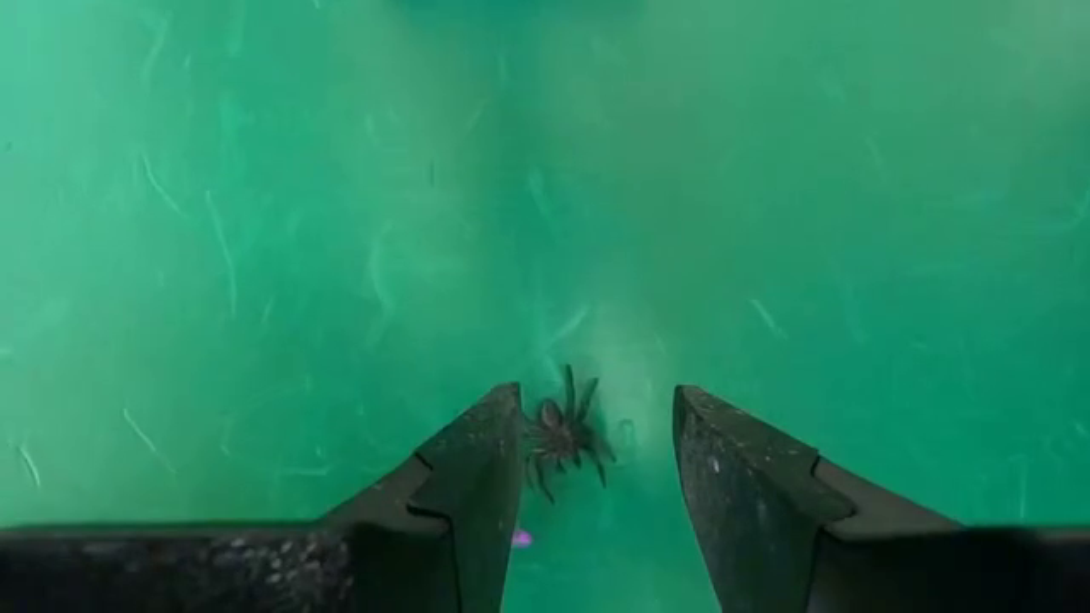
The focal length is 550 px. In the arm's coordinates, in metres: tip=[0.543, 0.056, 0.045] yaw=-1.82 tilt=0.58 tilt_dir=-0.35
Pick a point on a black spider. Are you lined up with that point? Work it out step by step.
Black spider: at (562, 436)
Going straight down, the gripper lands at: (577, 416)
Gap right in the image ≈ -0.005 m
Gap up in the image ≈ -0.005 m
Image right, in the arm's axes = (cos(yaw), sin(yaw)) = (cos(-1.82), sin(-1.82)) = (-0.247, -0.969)
Image up, in the arm's axes = (-sin(yaw), cos(yaw)) = (0.969, -0.247)
Move = gap right × image right + gap up × image up = -0.005 × (-0.247, -0.969) + (-0.005) × (0.969, -0.247) = (-0.004, 0.006) m
New position = tip + move = (0.543, 0.056) + (-0.004, 0.006) = (0.539, 0.062) m
Distance to move = √((-0.004)² + 0.006²) = 0.007 m
Lined up (within 0.02 m)? 0.007 < 0.02, so yes
